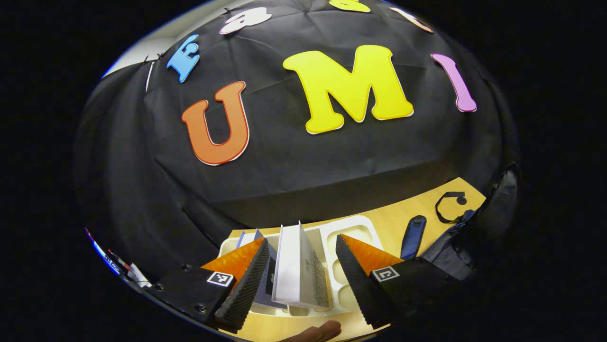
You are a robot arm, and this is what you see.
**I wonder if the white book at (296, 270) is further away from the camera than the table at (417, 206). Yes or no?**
no

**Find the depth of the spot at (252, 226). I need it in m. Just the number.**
0.571

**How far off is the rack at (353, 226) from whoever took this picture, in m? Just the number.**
0.257

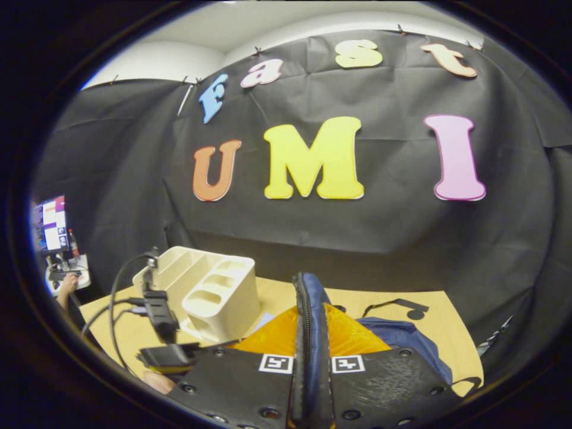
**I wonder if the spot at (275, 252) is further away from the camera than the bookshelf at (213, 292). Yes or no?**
yes

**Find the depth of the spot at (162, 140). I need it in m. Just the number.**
0.843

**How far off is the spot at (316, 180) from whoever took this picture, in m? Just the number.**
0.610

